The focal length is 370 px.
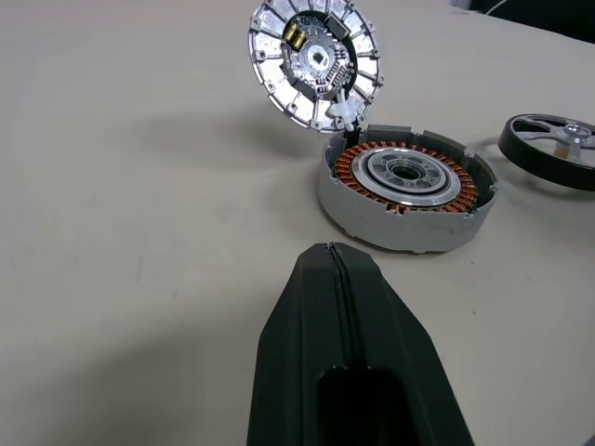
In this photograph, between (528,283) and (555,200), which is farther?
(555,200)

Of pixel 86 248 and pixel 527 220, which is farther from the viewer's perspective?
pixel 527 220

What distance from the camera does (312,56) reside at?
21.4cm

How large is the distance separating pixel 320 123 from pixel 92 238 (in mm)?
132

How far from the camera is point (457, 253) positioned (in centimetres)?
18.3

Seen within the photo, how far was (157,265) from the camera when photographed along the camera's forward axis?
0.16 meters

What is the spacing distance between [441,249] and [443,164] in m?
0.06

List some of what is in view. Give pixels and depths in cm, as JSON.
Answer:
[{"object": "round silvery motor housing", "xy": [403, 190], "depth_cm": 18.1}]

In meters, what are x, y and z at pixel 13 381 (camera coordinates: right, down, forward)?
(-0.093, 0.051, 0.118)

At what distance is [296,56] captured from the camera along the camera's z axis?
0.21 metres

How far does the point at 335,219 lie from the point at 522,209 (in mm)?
120

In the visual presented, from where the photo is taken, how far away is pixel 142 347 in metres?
0.13

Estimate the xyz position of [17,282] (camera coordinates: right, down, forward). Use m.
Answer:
(-0.114, 0.023, 0.146)

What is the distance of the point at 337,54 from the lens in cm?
22.2

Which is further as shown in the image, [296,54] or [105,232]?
[296,54]

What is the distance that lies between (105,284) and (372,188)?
0.13 meters

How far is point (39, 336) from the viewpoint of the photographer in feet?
0.42

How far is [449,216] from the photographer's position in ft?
0.54
